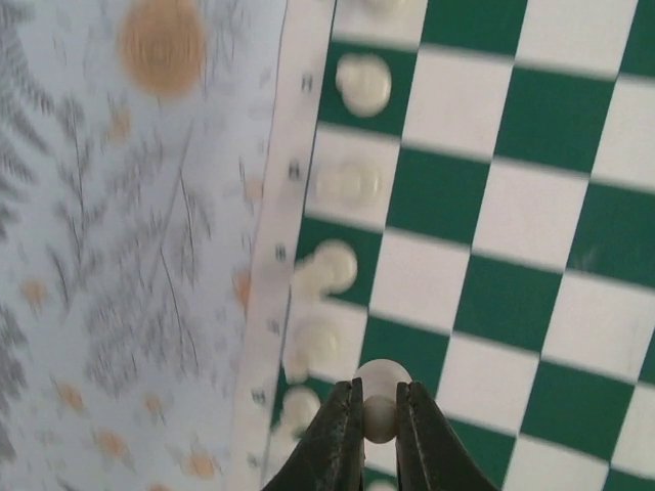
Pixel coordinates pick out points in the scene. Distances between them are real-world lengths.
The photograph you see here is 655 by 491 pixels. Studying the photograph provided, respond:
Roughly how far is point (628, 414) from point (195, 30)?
246 millimetres

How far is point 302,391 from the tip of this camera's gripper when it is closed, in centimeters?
12.4

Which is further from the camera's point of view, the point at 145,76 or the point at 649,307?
the point at 145,76

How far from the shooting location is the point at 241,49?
197 mm

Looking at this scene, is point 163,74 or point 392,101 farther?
point 163,74

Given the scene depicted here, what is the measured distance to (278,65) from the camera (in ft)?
0.63

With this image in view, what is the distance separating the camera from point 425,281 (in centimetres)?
18.5

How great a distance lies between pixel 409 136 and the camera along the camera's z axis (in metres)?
0.18

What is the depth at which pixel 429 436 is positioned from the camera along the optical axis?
2.56 inches

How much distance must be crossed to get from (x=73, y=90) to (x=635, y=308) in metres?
0.27

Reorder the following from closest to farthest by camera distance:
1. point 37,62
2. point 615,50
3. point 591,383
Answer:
point 615,50 < point 591,383 < point 37,62

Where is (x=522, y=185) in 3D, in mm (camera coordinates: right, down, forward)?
(77, -23, 166)

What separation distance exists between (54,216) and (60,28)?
0.307ft

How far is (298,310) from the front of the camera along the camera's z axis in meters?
0.21

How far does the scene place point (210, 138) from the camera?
209 mm

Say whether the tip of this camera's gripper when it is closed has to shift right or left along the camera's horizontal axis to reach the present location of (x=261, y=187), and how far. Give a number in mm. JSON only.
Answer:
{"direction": "left", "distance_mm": 40}

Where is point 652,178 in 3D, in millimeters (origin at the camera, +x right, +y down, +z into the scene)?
(120, -25, 151)

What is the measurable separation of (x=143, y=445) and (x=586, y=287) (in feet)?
0.79

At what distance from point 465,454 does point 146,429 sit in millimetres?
234

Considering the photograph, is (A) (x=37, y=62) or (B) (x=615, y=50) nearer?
(B) (x=615, y=50)

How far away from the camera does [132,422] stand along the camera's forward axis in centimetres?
25.2

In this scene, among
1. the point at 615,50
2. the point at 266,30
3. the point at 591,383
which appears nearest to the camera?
the point at 615,50

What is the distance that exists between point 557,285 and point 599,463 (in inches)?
3.07

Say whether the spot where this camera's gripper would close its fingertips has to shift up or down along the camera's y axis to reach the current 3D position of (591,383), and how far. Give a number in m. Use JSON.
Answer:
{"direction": "down", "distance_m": 0.022}

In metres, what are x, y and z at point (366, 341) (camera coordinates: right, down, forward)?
(0.018, 0.043, 0.198)

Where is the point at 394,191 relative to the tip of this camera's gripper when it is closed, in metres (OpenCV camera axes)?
(0.017, -0.057, 0.089)

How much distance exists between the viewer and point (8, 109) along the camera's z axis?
245 millimetres
